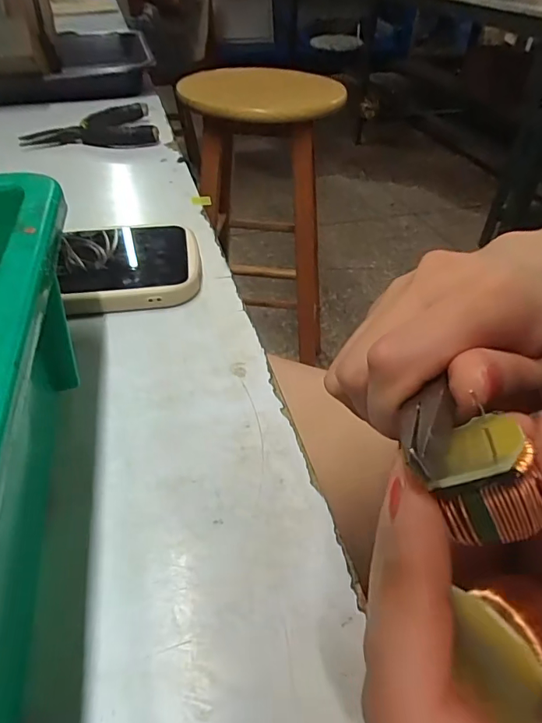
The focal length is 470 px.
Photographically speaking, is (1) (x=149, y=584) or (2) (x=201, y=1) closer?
(1) (x=149, y=584)

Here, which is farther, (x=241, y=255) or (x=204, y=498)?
(x=241, y=255)

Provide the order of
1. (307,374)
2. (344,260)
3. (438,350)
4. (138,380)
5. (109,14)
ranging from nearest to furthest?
(438,350), (138,380), (307,374), (109,14), (344,260)

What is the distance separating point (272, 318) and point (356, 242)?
562 millimetres

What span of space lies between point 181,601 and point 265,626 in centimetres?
2.8

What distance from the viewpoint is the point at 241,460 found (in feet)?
0.622

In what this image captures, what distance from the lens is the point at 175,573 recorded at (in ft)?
0.512

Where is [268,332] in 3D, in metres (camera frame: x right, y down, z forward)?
(-0.008, -0.085, 1.381)

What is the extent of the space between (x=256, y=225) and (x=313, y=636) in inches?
41.16

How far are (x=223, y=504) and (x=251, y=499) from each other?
10mm

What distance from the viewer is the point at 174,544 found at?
6.43 inches

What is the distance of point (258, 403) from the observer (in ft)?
0.694

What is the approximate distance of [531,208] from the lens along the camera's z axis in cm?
185.7

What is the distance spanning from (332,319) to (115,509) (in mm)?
1307

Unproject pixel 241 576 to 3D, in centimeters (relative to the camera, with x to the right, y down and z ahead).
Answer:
(-1.0, 7.1, 15.5)

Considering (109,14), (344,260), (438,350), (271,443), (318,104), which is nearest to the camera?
(438,350)

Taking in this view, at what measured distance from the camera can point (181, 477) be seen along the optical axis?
183 mm

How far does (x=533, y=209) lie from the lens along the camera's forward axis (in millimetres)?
1858

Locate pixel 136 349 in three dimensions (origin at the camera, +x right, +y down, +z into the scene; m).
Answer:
(-0.068, -0.006, 0.239)

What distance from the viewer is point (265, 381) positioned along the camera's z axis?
0.729ft

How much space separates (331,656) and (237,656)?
0.028 meters

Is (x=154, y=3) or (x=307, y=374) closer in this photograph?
(x=307, y=374)

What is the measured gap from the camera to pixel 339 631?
14.3 centimetres
